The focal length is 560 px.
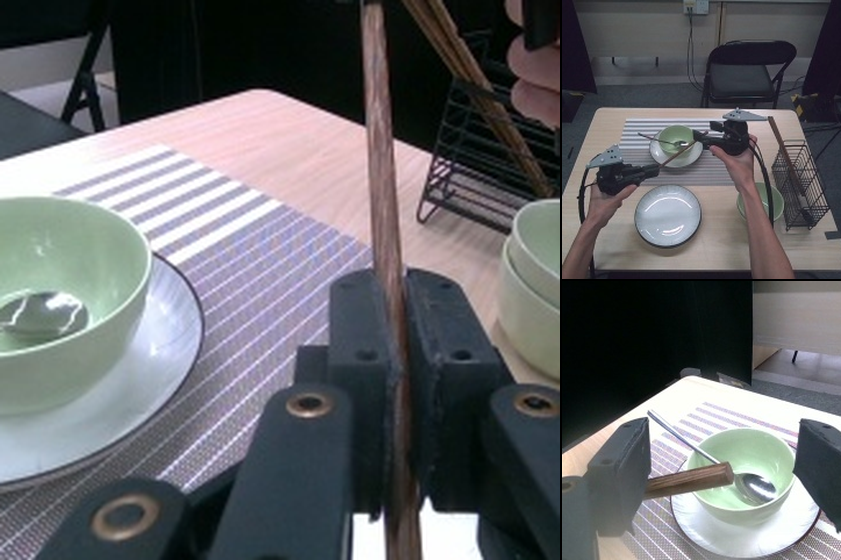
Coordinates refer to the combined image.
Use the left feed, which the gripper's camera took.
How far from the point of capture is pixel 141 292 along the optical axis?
0.263 meters

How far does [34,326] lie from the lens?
29.1cm

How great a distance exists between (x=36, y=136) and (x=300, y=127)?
607 mm

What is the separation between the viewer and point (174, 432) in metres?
0.288

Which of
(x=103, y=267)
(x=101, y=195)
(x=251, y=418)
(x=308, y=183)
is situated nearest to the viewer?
(x=251, y=418)

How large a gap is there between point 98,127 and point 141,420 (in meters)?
0.949

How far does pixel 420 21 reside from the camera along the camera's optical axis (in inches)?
14.89

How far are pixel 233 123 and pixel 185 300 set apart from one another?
1.089ft

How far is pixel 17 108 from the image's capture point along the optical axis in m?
1.109

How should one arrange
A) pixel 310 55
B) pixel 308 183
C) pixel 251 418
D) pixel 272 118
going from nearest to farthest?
pixel 251 418 < pixel 308 183 < pixel 272 118 < pixel 310 55

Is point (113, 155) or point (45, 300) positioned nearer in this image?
point (45, 300)

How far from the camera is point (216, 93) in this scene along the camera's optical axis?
1622 mm

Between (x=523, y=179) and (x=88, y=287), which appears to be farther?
(x=523, y=179)

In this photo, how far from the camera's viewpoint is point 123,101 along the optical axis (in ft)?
5.187

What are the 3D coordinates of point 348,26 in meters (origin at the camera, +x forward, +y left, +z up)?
(1.267, -0.161, 0.584)

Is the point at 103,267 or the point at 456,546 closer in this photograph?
the point at 456,546

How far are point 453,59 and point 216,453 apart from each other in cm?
31.1

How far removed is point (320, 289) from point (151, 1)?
1.299m

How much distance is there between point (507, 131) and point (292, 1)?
1074mm

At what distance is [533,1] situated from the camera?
175mm

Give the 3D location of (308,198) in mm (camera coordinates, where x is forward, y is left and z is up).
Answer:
(496, -26, 73)

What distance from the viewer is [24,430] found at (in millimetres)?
279

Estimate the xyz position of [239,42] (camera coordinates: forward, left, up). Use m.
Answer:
(1.481, 0.104, 0.628)
